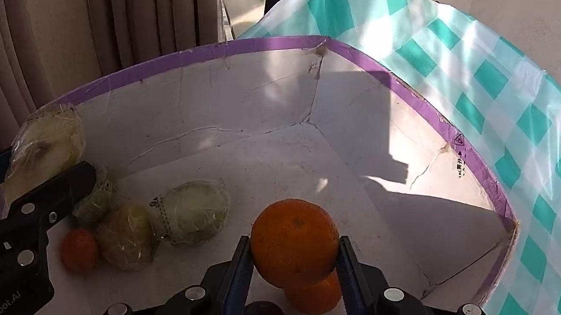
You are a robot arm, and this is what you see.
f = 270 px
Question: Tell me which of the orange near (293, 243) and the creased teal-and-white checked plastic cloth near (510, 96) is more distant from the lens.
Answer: the creased teal-and-white checked plastic cloth

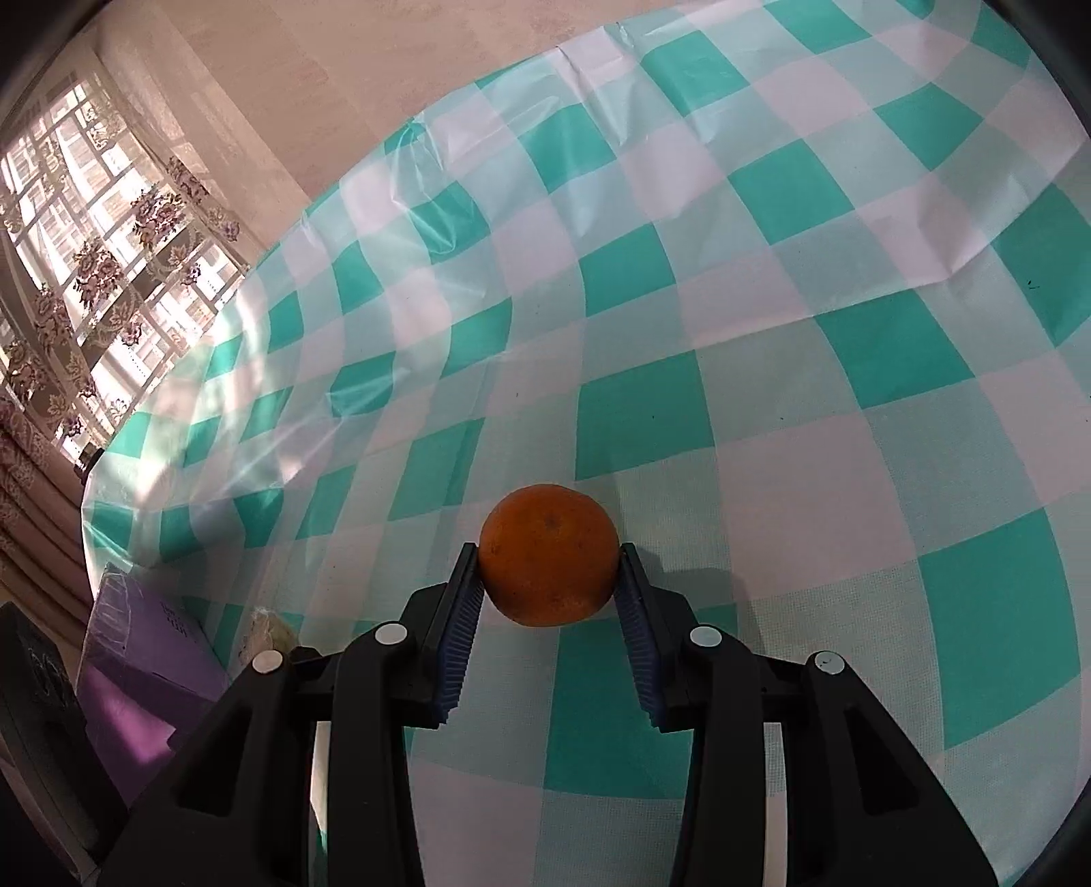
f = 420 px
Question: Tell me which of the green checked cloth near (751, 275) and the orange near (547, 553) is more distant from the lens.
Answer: the green checked cloth

